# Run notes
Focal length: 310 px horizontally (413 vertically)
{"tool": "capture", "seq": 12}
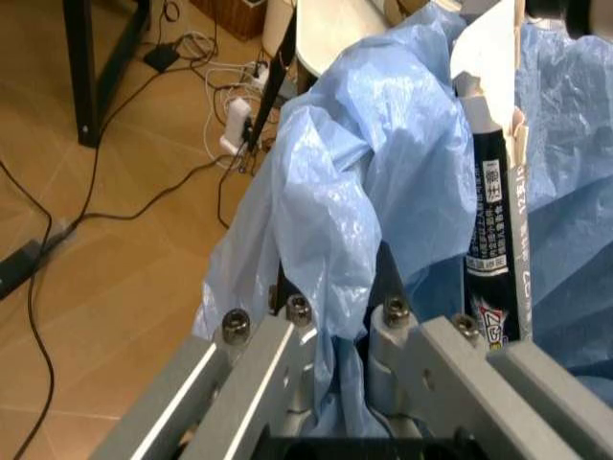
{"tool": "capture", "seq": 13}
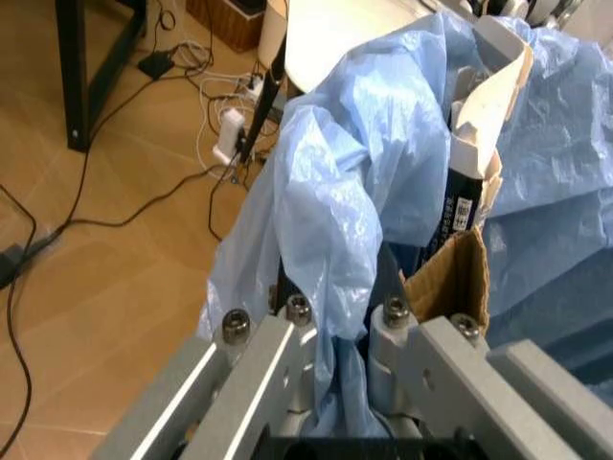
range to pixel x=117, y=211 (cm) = 101
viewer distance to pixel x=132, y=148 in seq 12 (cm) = 115
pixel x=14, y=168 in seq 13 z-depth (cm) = 94
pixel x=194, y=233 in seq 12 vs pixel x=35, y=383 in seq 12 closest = pixel x=35, y=383 in seq 12
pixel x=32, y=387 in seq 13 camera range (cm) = 70
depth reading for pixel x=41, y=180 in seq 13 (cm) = 95
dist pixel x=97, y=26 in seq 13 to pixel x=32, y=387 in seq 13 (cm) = 126
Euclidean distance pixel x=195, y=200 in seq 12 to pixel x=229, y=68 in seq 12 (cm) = 75
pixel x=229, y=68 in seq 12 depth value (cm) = 164
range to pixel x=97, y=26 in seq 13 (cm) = 142
